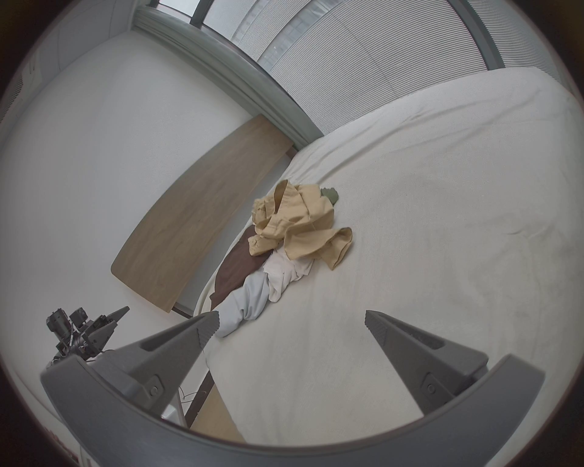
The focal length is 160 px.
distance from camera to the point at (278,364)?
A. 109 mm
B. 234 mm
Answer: B. 234 mm
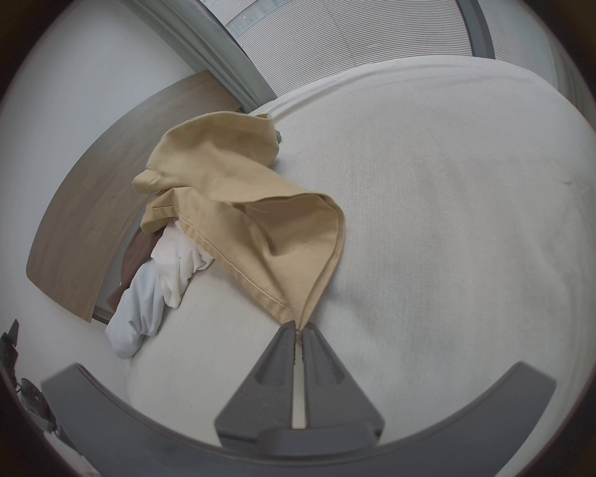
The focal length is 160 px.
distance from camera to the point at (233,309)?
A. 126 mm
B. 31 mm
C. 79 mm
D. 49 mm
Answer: A. 126 mm
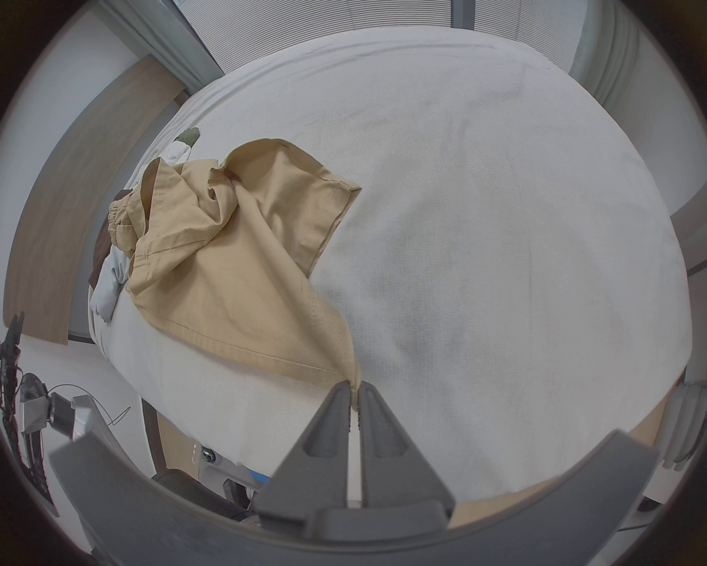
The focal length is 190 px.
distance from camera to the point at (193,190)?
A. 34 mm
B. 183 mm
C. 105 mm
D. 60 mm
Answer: B. 183 mm
